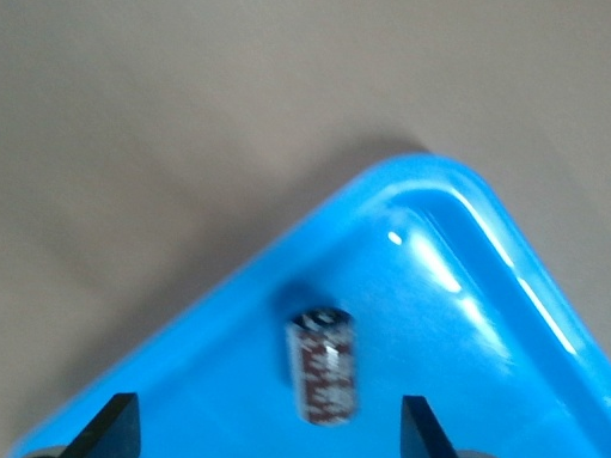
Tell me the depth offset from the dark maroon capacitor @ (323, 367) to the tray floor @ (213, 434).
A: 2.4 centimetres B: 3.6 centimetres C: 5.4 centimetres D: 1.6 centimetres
B
